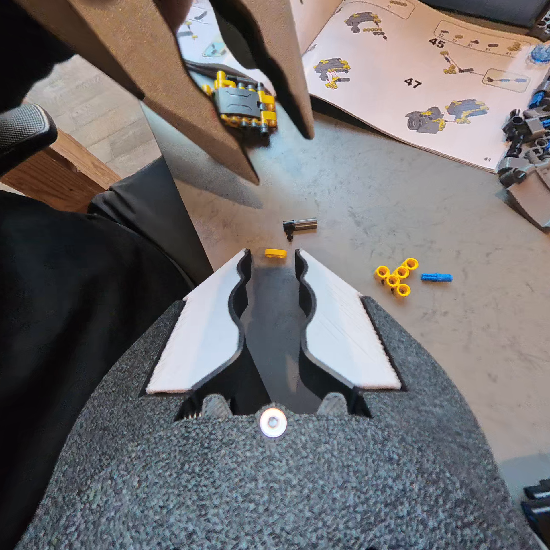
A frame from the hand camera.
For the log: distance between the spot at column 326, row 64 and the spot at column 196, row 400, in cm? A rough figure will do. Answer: 25 cm.
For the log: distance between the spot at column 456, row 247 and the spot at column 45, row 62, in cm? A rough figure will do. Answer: 33 cm.
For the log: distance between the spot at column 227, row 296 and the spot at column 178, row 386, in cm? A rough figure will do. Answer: 4 cm.
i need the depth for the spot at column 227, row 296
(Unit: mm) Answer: 96 mm.
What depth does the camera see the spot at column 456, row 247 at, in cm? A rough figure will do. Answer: 15 cm.
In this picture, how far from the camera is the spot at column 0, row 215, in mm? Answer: 162 mm.
